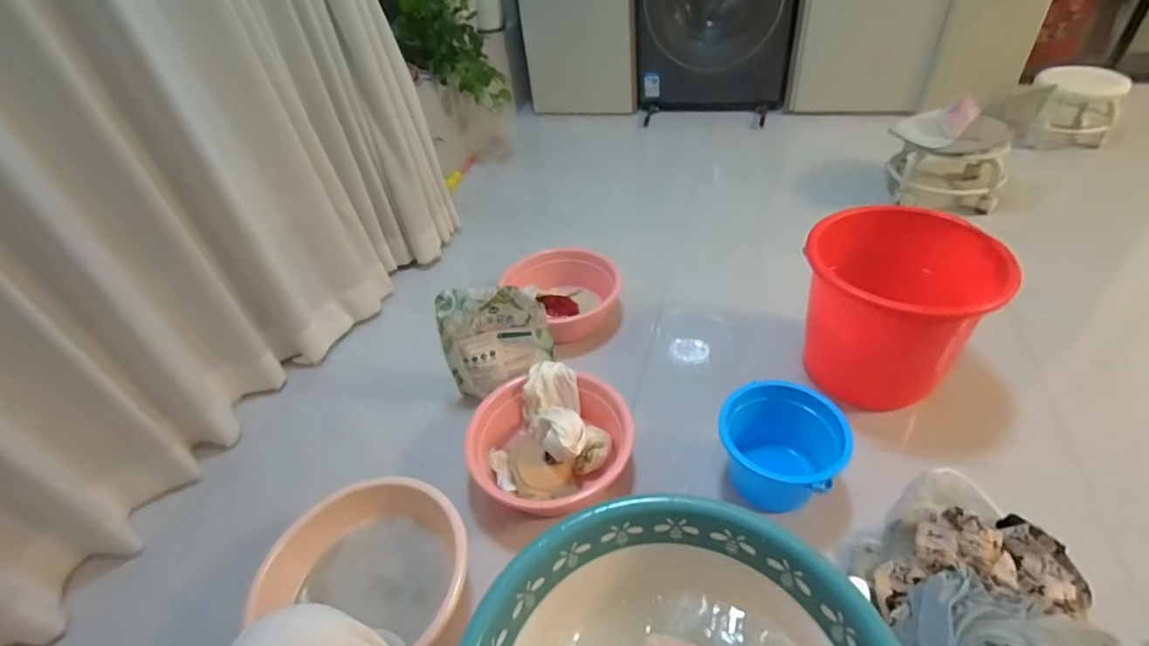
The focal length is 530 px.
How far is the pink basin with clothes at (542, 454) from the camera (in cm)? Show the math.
Endpoints: (464, 438), (634, 438)
Physical span: about 31.8 cm
Span in pixels = 634 - 464 = 170 px
Distance from the camera = focal length * physical span / span in pixels = 530 * 31.8 / 170 = 99.1 cm
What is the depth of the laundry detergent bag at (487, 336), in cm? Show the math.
Endpoints: (441, 342), (554, 342)
Physical span: about 23.2 cm
Span in pixels = 554 - 441 = 113 px
Distance from the camera = focal length * physical span / span in pixels = 530 * 23.2 / 113 = 108.8 cm
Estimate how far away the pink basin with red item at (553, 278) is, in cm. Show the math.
Endpoints: (528, 255), (599, 329)
Physical span: about 26.4 cm
Span in pixels = sqrt((599 - 528)^2 + (329 - 255)^2) = 103 px
Distance from the camera = focal length * physical span / span in pixels = 530 * 26.4 / 103 = 135.8 cm
